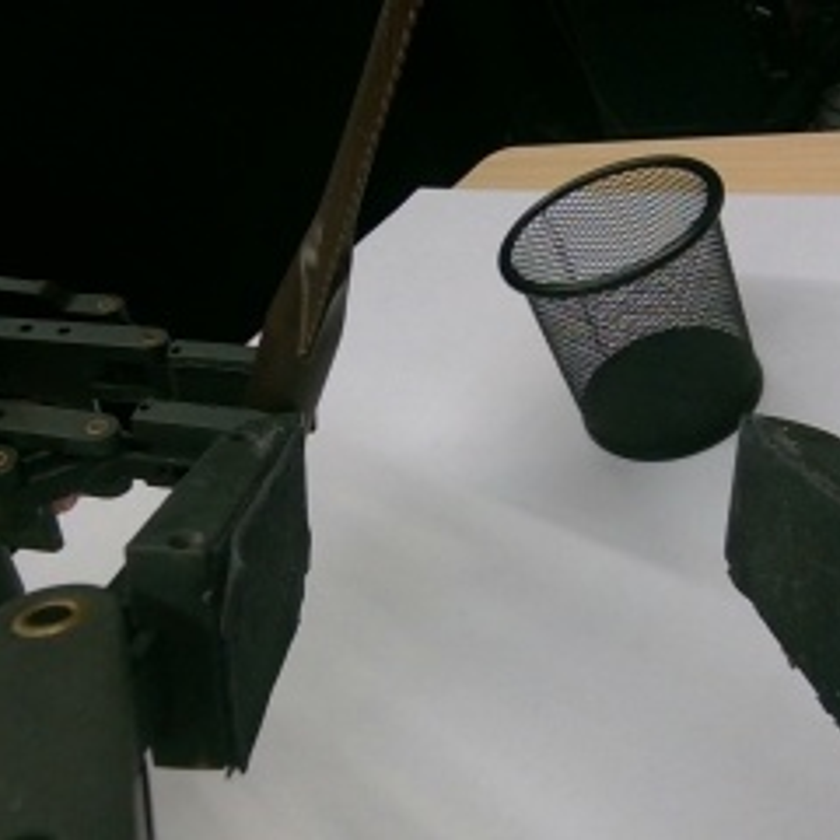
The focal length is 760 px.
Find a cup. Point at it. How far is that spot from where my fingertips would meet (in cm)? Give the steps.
Where the fingertips would meet: pixel (513, 463), depth ≈ 11.2 cm
Cup: pixel (631, 306), depth ≈ 27.6 cm
Ahead = object depth - fingertip depth = 27.6 - 11.2 = 16.4 cm
Right of the fingertips ≈ 5.6 cm
Down from the fingertips ≈ -4.7 cm
Total distance = √(ahead² + right² + down²) = √(16.4² + 5.6² + (-4.7)²) = 18.0 cm
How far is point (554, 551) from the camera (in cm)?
32.0
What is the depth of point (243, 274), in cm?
132.7
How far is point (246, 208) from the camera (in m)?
1.308
